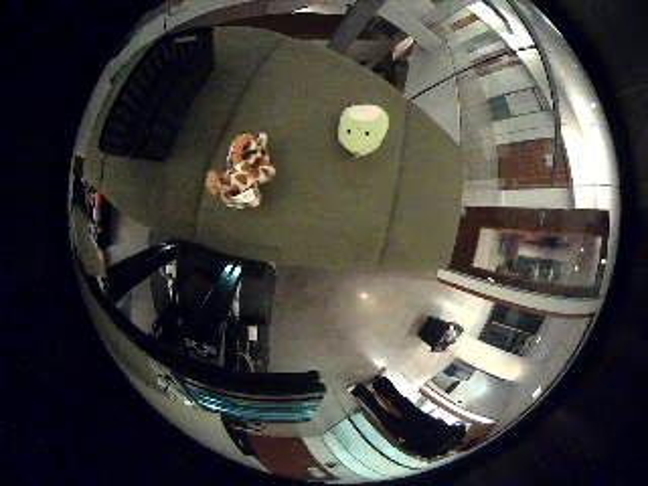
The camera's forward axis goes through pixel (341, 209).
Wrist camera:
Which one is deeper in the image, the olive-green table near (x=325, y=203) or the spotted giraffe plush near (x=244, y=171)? The olive-green table.
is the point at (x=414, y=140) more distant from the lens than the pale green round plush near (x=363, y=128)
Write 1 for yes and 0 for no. 1
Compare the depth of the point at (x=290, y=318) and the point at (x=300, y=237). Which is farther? The point at (x=290, y=318).
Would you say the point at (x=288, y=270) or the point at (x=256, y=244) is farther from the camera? The point at (x=288, y=270).
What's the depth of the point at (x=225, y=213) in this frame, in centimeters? 31.0 cm.
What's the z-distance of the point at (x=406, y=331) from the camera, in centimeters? 125.6 cm.
